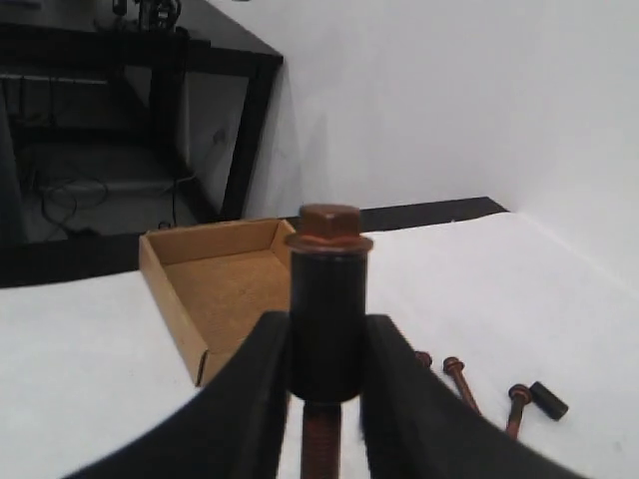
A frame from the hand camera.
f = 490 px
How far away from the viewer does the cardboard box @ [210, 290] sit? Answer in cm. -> about 46.6 cm
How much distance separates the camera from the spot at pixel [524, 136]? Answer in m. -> about 0.815 m
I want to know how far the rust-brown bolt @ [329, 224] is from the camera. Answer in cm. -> about 10.9 cm
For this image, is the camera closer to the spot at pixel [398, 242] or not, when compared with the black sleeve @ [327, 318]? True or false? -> false
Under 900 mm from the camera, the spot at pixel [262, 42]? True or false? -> false
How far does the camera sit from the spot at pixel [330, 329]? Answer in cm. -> about 10.8 cm
